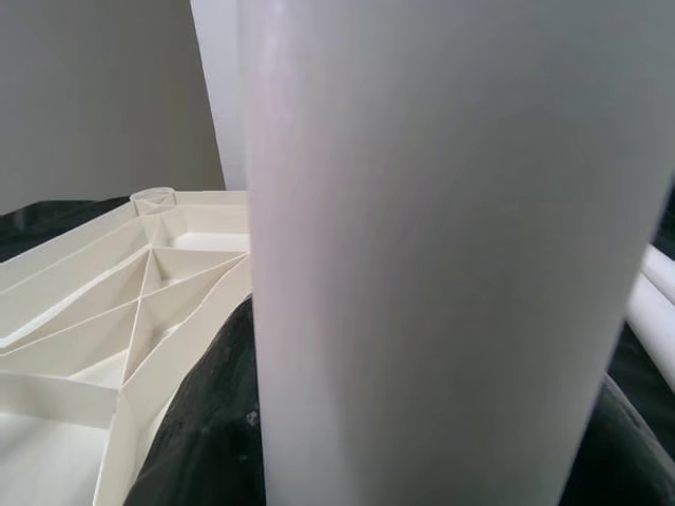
I want to know how far the point at [394, 214] is from the camera. Measure in mm. No need to be exact.
Answer:
It's roughly 47 mm from the lens.
Let me check the distance from the point at [162, 440] to the point at [574, 115]. Measure in mm. No need to be exact.
Answer:
Around 63 mm, point to point.
I want to know how far the point at [455, 70] is from the camera. Measure in mm. No need to be exact.
Answer:
43 mm or so.
Depth estimate for the point at [16, 375], please. Measure in mm. No need to be exact.
Answer:
Maybe 227 mm.
Need depth of the point at [162, 440] from the camera. Measure in mm. No need to be exact.
Answer:
About 57 mm from the camera.
